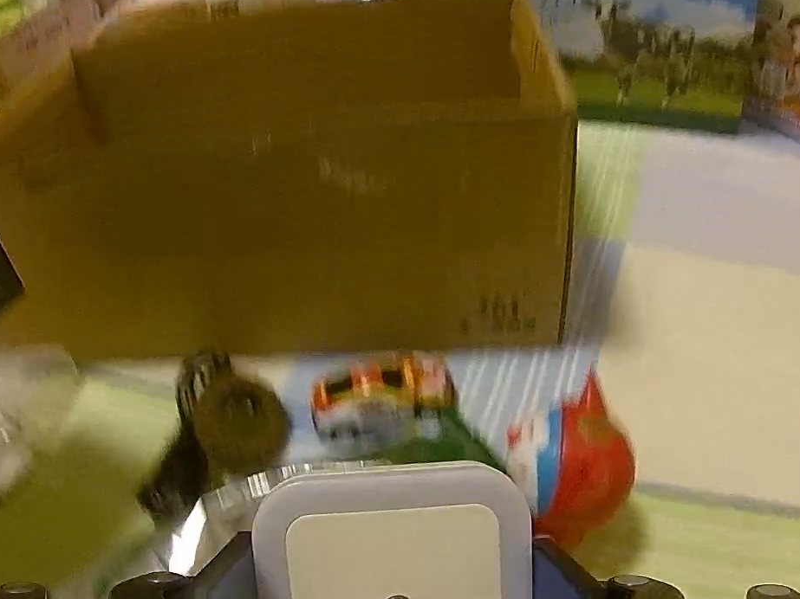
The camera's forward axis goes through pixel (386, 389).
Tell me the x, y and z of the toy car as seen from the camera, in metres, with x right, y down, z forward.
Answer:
(-0.016, 0.003, 0.282)
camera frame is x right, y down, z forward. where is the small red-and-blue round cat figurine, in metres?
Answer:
(0.055, 0.022, 0.199)
